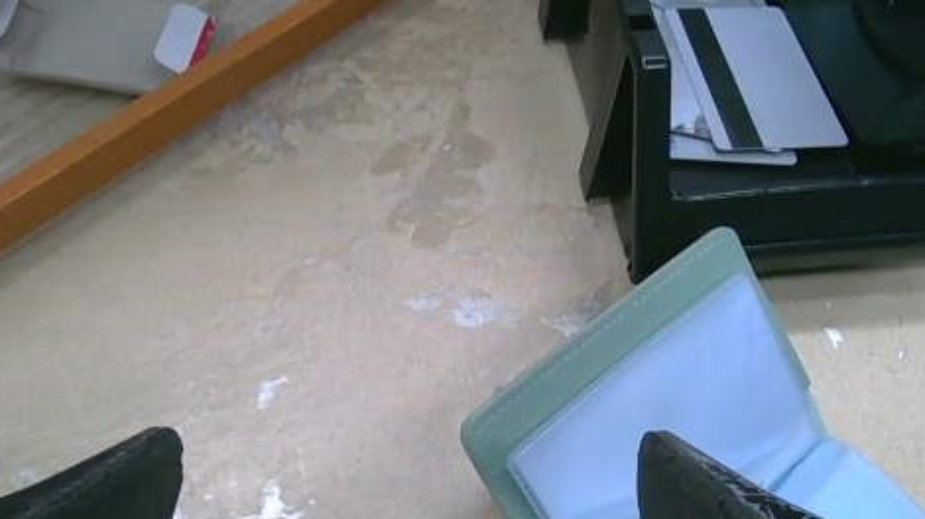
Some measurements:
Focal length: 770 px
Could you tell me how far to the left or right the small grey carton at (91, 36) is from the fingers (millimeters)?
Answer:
137 mm left.
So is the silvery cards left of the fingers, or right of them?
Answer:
Right.
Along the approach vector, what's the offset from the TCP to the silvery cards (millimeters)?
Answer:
210 mm.
